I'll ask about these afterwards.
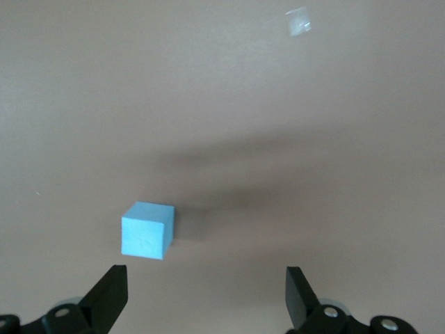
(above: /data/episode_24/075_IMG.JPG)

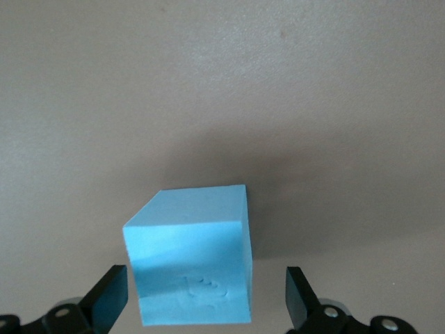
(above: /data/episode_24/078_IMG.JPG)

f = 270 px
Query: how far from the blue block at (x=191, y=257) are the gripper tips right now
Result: 0.038 meters
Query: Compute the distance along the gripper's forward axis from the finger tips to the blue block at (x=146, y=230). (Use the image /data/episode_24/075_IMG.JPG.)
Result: 0.218 meters
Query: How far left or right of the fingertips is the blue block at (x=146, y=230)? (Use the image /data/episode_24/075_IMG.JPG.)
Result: 0.101 meters to the left
